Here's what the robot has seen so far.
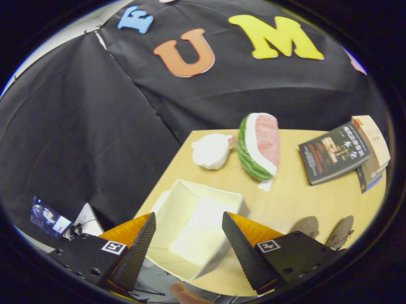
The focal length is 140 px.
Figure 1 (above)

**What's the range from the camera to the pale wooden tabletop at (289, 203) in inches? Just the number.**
12.8

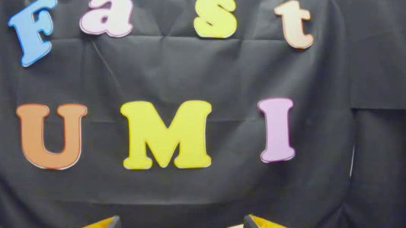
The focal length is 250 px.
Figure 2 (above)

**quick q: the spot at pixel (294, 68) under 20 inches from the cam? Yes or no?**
No

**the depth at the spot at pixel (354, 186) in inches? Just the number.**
38.2

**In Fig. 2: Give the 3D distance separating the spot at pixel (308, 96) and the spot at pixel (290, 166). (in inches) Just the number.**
14.6

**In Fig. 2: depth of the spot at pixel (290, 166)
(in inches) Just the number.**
40.5

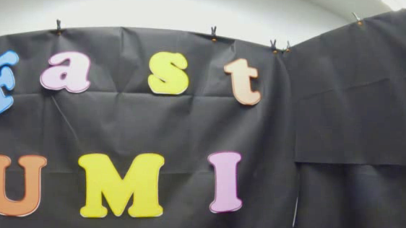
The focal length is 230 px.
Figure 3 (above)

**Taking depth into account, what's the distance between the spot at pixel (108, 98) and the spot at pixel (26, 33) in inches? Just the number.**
27.2

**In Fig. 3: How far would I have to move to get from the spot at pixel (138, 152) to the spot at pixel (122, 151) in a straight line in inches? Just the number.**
2.7

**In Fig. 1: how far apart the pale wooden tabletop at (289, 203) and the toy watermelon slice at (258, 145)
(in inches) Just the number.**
9.1

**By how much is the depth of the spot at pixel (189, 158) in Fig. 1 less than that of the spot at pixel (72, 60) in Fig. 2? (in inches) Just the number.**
10.1

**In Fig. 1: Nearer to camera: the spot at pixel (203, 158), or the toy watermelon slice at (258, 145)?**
toy watermelon slice at (258, 145)

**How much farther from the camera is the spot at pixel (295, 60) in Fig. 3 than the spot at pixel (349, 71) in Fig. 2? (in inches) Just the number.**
8.5

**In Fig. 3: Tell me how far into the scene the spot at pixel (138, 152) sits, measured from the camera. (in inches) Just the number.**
36.9

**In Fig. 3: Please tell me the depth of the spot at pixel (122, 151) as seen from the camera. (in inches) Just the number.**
36.0

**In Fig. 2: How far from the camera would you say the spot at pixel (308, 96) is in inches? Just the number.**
40.7

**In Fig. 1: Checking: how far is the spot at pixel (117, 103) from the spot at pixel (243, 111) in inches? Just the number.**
31.9

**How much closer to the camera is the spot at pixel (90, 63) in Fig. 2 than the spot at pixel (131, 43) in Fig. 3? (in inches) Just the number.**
7.2

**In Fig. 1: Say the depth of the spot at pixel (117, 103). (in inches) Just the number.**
29.2

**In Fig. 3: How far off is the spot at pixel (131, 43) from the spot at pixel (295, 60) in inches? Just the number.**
35.6

